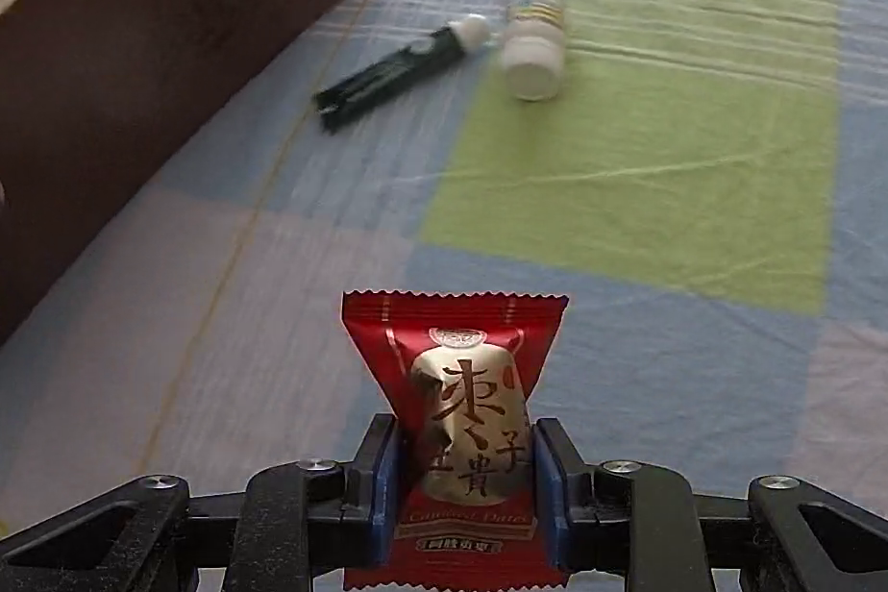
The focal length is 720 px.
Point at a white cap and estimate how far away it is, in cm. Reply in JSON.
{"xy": [530, 60], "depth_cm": 27.1}
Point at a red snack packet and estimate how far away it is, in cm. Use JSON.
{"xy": [456, 368], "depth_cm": 13.4}
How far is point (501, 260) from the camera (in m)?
0.263
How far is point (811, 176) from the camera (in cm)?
24.8
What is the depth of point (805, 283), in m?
0.232
